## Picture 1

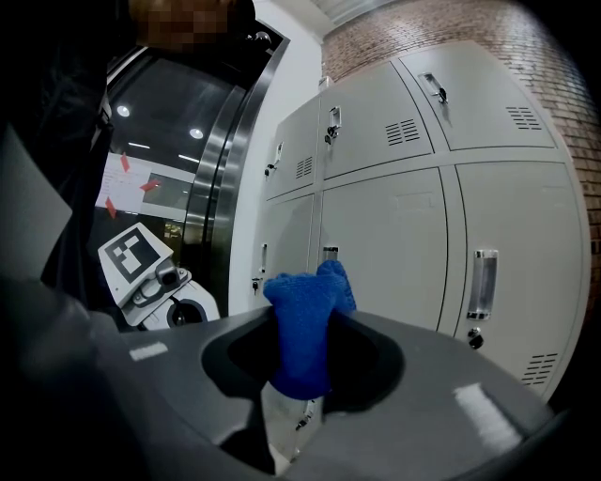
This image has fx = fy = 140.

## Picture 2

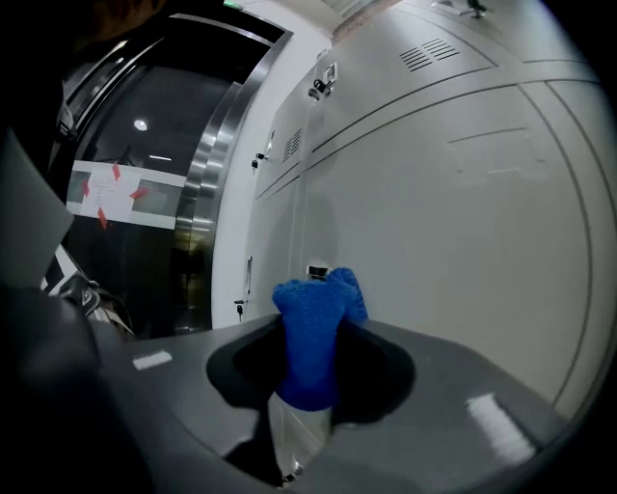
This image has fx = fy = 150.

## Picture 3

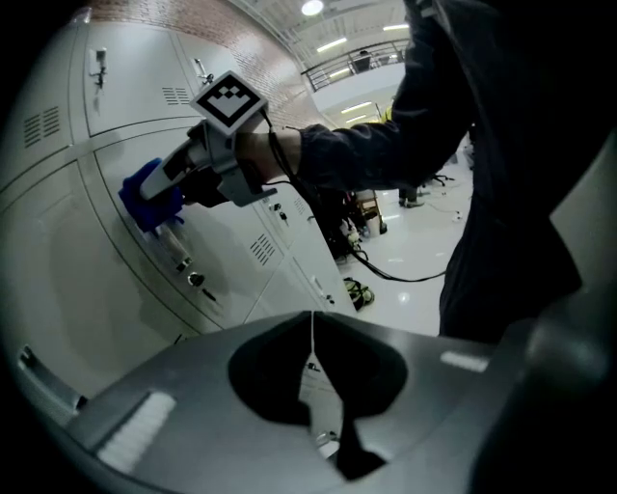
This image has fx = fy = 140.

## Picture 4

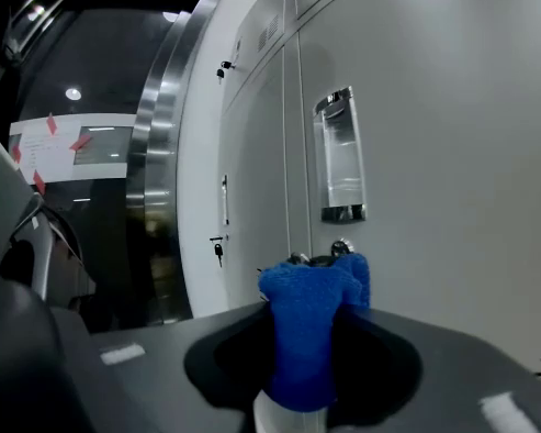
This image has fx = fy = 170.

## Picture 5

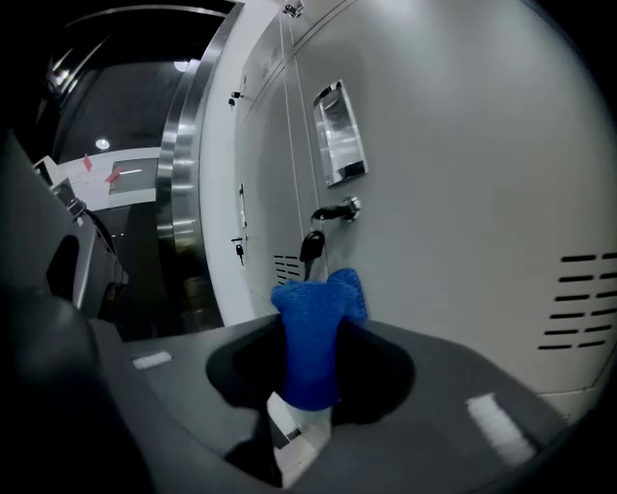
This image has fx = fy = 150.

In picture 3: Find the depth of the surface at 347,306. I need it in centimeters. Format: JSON {"result_cm": 83.6}
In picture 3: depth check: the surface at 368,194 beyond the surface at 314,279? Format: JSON {"result": true}
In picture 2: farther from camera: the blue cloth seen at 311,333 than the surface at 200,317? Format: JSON {"result": false}
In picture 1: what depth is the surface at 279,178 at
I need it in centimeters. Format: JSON {"result_cm": 49.2}
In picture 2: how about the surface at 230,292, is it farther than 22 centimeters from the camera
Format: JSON {"result": true}
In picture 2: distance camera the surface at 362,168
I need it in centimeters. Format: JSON {"result_cm": 13.1}
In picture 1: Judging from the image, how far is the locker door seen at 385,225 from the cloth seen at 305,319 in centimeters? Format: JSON {"result_cm": 19.4}
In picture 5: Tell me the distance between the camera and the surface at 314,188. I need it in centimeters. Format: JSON {"result_cm": 14.2}
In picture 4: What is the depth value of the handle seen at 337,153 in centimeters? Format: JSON {"result_cm": 11.5}
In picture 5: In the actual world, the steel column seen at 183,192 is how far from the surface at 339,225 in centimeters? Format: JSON {"result_cm": 40.4}
